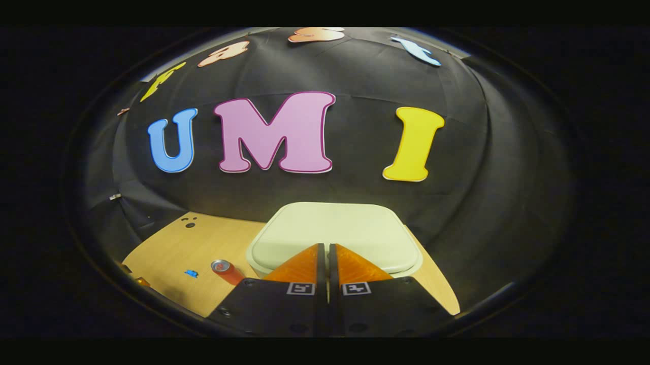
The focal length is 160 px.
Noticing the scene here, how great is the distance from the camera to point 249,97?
29.9 centimetres

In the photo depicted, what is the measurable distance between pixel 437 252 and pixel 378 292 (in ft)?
2.952

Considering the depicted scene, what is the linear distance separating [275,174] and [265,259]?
36.5cm

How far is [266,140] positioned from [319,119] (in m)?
0.162

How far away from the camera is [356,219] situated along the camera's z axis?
23.9 cm

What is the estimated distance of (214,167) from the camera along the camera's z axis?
43.8cm

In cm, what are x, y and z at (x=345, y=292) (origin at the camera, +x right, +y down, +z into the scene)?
(1.0, 5.7, 6.2)

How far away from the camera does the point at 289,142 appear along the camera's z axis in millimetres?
401

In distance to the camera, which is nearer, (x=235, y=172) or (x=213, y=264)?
(x=213, y=264)

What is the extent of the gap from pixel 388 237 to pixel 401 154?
0.336m

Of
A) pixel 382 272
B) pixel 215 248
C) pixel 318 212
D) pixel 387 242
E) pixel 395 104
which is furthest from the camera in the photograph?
pixel 215 248

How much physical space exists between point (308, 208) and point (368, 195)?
0.959ft

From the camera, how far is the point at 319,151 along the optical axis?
419 millimetres

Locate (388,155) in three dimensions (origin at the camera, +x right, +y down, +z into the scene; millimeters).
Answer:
(188, -133, 416)

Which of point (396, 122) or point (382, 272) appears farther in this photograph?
point (396, 122)

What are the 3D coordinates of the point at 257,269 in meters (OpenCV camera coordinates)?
(-0.074, 0.093, 0.135)

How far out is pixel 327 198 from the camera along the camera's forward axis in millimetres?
519

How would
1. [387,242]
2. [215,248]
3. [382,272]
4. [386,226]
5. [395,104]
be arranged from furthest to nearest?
[215,248], [395,104], [386,226], [387,242], [382,272]

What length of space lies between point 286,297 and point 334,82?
0.458 meters

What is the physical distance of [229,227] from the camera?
0.588m

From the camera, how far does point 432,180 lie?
45.8cm

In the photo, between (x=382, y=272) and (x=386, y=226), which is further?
(x=386, y=226)

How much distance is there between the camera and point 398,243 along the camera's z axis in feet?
0.576
